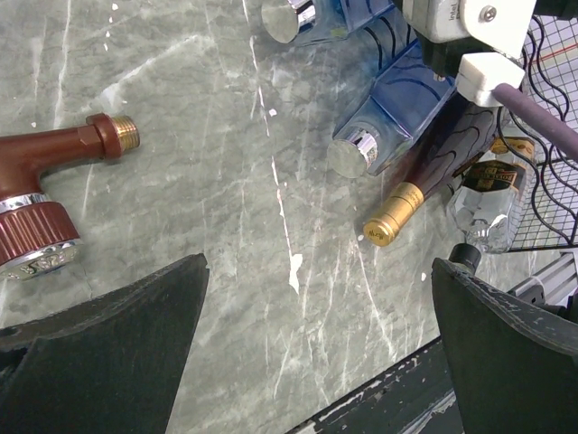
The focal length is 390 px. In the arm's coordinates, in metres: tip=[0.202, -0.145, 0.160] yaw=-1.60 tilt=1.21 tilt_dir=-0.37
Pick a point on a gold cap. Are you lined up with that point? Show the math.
Gold cap: pixel (386, 221)
Spot straight below the gripper: (174, 276)
Gap right in the image ≈ 0.162 m
Gap up in the image ≈ 0.053 m
Image right, in the arm's axes = (cos(yaw), sin(yaw)) = (cos(-1.60), sin(-1.60)) = (-0.029, -1.000)
Image up, in the arm's axes = (-sin(yaw), cos(yaw)) = (1.000, -0.029)
Move = gap right × image right + gap up × image up = 0.162 × (-0.029, -1.000) + 0.053 × (1.000, -0.029) = (0.048, -0.164) m
New position = tip + move = (0.202, -0.145) + (0.048, -0.164) = (0.250, -0.309) m
Length of the move = √(0.048² + (-0.164)²) = 0.171 m
Lined up (within 0.02 m)? 0.171 ≥ 0.02, so no
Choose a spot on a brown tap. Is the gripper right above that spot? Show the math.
Brown tap: pixel (30, 240)
Spot straight below the gripper: (174, 276)
Gap right in the image ≈ -0.082 m
Gap up in the image ≈ 0.014 m
Image right, in the arm's axes = (cos(yaw), sin(yaw)) = (cos(-1.60), sin(-1.60)) = (-0.029, -1.000)
Image up, in the arm's axes = (-sin(yaw), cos(yaw)) = (1.000, -0.029)
Move = gap right × image right + gap up × image up = -0.082 × (-0.029, -1.000) + 0.014 × (1.000, -0.029) = (0.016, 0.082) m
New position = tip + move = (0.202, -0.145) + (0.016, 0.082) = (0.218, -0.063) m
Length of the move = √(0.016² + 0.082²) = 0.084 m
Lined up (within 0.02 m)? 0.084 ≥ 0.02, so no
